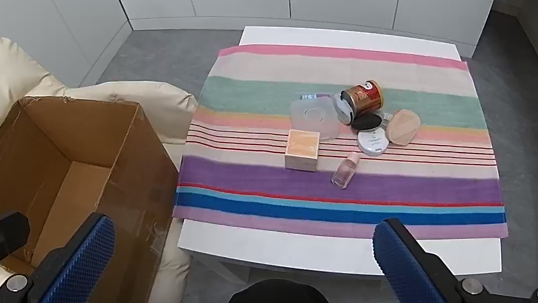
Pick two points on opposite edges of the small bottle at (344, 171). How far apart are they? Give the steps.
Actual span ≈ 6.4 cm
Edge pixels: (336, 186), (356, 152)
Span in pixels = √((356 - 336)² + (186 - 152)²) = 39 px
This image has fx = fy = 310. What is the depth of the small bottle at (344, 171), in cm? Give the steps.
Distance = focal length · actual span / span in pixels = 310 · 6.4 / 39 = 50.9 cm
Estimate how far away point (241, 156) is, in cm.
53.8
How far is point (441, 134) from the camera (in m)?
0.497
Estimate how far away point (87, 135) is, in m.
0.512
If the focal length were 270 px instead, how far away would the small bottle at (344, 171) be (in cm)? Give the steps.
Distance = focal length · actual span / span in pixels = 270 · 6.4 / 39 = 44.3 cm
